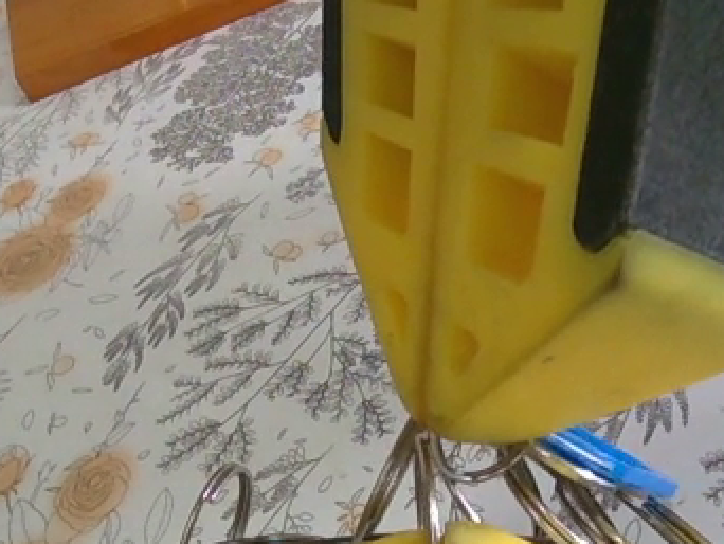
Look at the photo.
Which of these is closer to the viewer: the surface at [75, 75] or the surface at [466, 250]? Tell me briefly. Going with the surface at [466, 250].
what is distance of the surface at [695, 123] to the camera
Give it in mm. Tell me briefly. Roughly 61 mm.
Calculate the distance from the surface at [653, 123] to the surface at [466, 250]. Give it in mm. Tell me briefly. Straight line: 26 mm.
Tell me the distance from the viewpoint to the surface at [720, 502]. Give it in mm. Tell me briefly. 232 mm or so.
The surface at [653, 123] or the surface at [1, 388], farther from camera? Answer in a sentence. I think the surface at [1, 388].
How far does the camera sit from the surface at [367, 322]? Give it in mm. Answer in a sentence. Its depth is about 314 mm.
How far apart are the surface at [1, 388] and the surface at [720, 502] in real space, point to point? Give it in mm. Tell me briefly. About 271 mm.
